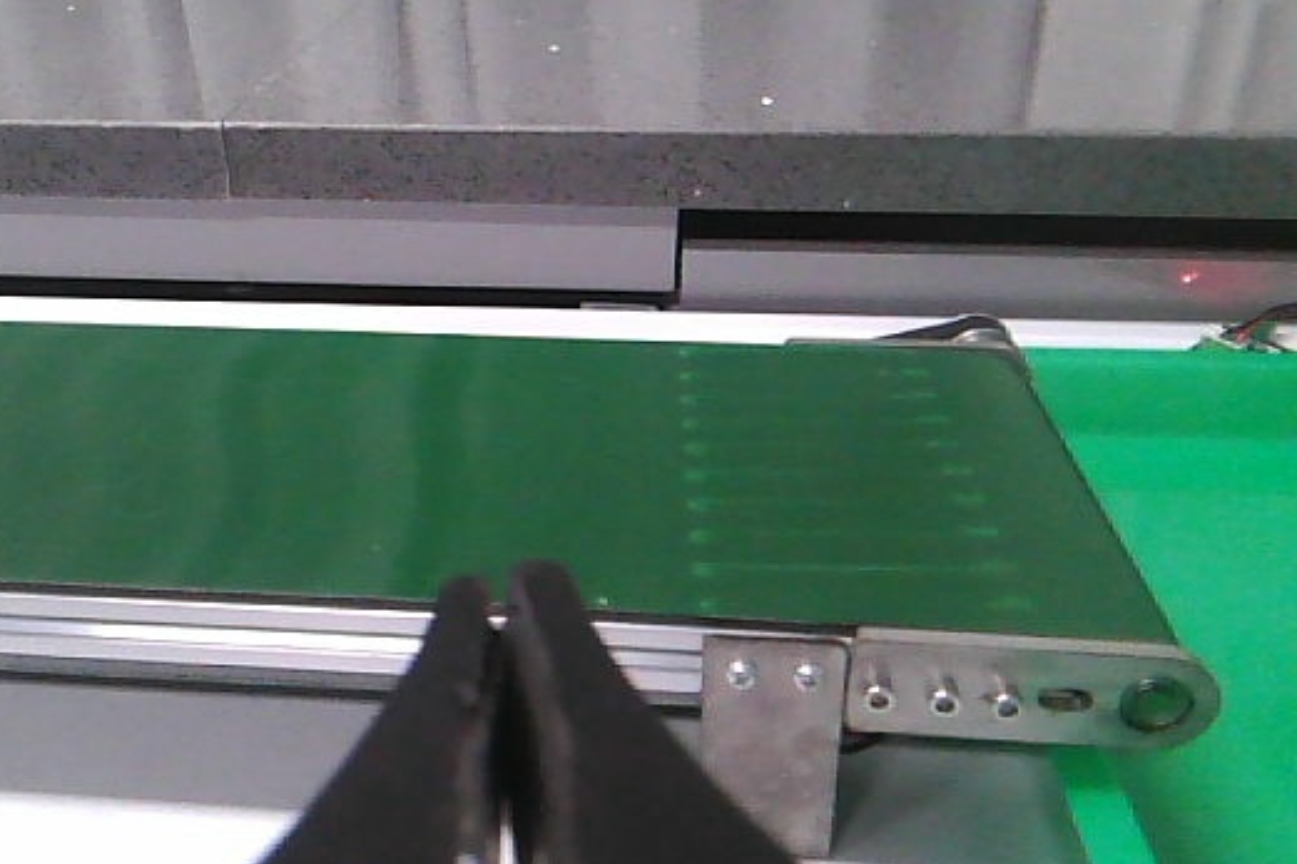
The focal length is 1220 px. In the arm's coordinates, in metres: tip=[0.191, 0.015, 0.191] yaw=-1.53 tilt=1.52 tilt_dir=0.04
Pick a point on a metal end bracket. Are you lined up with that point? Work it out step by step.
Metal end bracket: pixel (949, 695)
Going straight down, the gripper lands: below the image
Offset right in the image ≈ 0.099 m
Offset up in the image ≈ 0.132 m
Image right, in the arm's axes = (cos(yaw), sin(yaw)) = (cos(-1.53), sin(-1.53)) = (0.041, -0.999)
Image up, in the arm's axes = (-sin(yaw), cos(yaw)) = (0.999, 0.041)
Move = offset right × image right + offset up × image up = 0.099 × (0.041, -0.999) + 0.132 × (0.999, 0.041) = (0.136, -0.093) m
Goal = tip + move = (0.191, 0.015) + (0.136, -0.093) = (0.327, -0.078) m
Length of the move = √(0.136² + (-0.093)²) = 0.165 m
Lined up (within 0.02 m)? 0.165 ≥ 0.02, so no
